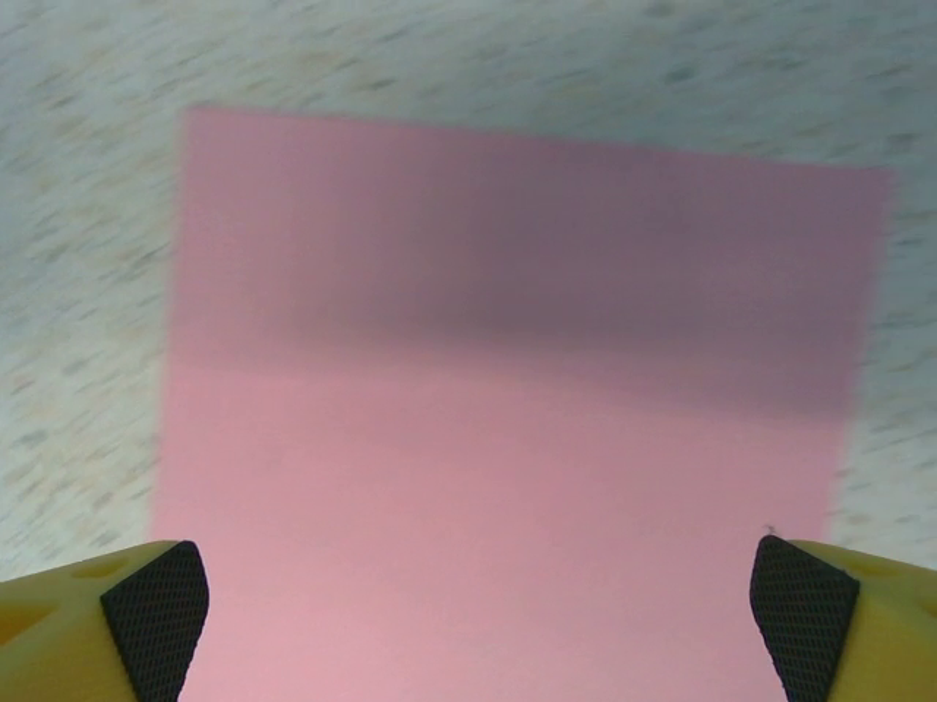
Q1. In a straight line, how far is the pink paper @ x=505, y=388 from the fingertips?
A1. 2.7 inches

